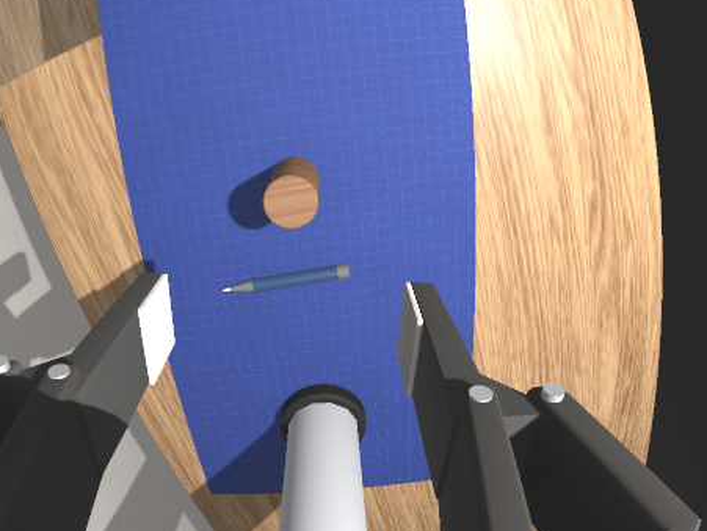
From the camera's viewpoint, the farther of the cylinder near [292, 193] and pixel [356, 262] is pixel [356, 262].
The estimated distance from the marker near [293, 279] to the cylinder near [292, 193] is 11.6 cm.
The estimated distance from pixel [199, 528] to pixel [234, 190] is 96.6 cm.
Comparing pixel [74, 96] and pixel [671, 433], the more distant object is pixel [671, 433].
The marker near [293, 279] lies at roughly 44.5 cm from the camera.
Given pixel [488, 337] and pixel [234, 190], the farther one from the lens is pixel [488, 337].
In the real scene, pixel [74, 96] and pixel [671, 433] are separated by 106.1 cm, point to point.
